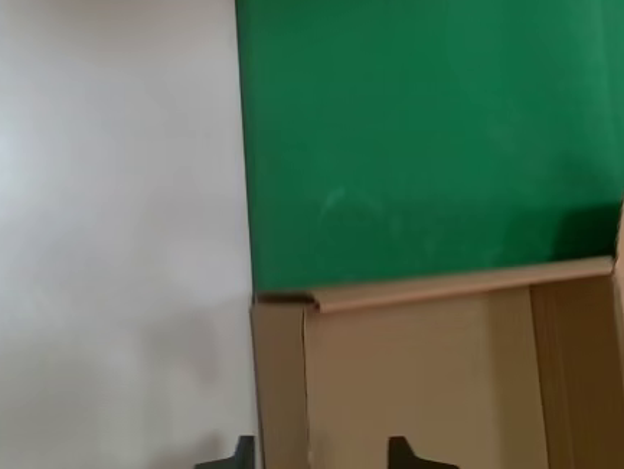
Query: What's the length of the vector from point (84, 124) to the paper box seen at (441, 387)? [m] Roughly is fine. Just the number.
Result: 0.21
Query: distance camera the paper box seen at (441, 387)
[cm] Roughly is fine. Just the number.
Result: 29
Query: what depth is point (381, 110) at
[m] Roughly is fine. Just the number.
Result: 0.29
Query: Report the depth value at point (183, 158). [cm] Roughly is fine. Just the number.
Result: 24
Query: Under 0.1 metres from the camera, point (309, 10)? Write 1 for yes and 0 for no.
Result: 0
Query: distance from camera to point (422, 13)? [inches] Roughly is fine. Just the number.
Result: 12
